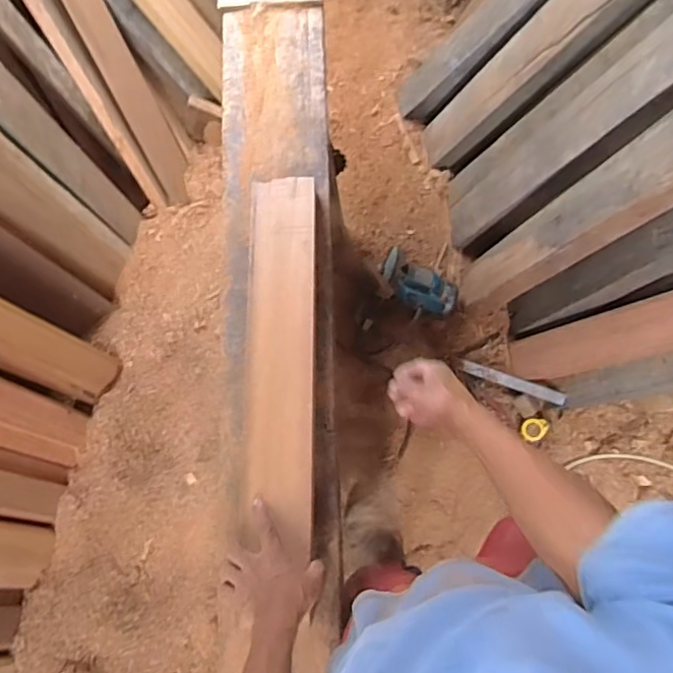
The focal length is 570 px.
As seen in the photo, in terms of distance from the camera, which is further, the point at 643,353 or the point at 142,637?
the point at 643,353

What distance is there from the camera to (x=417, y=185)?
5.265 feet

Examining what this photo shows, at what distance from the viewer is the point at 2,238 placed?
1001 millimetres

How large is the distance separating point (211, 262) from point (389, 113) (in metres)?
0.686

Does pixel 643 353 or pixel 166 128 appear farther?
pixel 166 128

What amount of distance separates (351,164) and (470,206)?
34.7 centimetres

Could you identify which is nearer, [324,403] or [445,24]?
[324,403]

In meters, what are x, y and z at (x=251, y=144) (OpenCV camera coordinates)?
(-0.149, -0.336, 1.001)

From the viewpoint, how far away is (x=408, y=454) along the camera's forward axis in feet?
4.754

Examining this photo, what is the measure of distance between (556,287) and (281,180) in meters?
0.734

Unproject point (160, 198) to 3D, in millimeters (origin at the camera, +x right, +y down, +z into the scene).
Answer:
(-431, -336, 1394)

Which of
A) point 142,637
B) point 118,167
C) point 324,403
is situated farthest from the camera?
point 118,167

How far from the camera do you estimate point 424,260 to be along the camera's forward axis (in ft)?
5.111

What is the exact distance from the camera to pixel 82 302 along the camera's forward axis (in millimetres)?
1154

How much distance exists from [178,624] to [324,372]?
1.664 feet

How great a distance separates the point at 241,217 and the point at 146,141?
555 mm

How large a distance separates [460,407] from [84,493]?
0.751m

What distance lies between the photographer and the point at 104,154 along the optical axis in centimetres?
131.0

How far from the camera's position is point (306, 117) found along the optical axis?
1.009 m

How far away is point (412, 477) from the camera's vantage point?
1.439 meters

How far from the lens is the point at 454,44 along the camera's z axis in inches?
56.42

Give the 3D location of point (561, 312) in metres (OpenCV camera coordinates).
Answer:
(0.528, -0.056, 1.339)

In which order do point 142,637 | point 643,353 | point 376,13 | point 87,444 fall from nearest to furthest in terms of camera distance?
point 142,637 < point 87,444 < point 643,353 < point 376,13
